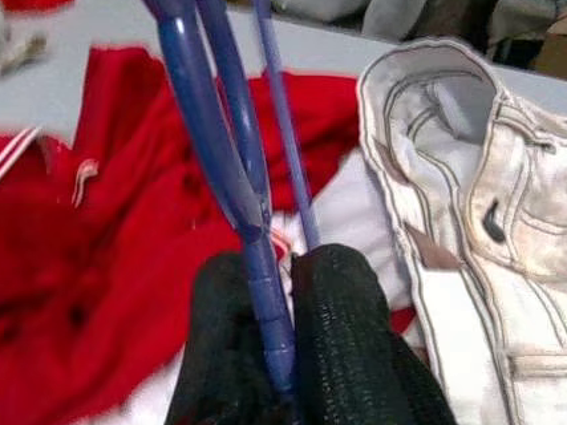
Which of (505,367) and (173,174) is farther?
(173,174)

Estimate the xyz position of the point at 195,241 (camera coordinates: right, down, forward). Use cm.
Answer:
(-4.1, 1.4, 25.2)

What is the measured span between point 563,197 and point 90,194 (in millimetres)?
242

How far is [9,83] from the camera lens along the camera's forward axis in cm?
42.6

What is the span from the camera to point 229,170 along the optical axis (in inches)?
2.41

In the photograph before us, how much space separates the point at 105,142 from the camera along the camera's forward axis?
1.047 ft

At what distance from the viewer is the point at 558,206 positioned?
0.272 metres

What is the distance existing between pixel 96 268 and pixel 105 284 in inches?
0.51

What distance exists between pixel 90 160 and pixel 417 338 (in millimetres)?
200

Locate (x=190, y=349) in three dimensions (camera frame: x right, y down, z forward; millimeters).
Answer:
(-12, 18, 71)

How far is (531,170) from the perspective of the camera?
0.276 m

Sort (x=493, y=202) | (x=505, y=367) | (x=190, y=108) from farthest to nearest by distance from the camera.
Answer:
1. (x=493, y=202)
2. (x=505, y=367)
3. (x=190, y=108)

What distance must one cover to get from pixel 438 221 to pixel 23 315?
0.207 m

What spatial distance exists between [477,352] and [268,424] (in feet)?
0.530

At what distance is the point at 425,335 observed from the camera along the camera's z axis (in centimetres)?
21.1

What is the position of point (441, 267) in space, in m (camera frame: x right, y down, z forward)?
(0.069, 0.024, 0.236)

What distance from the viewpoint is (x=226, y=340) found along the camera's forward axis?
2.71 inches

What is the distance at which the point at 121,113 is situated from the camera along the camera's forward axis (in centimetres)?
34.7

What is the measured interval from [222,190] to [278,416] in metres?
0.028

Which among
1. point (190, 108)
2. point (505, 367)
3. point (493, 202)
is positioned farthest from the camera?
point (493, 202)

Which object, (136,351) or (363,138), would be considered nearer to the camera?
(136,351)

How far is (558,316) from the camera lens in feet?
0.695
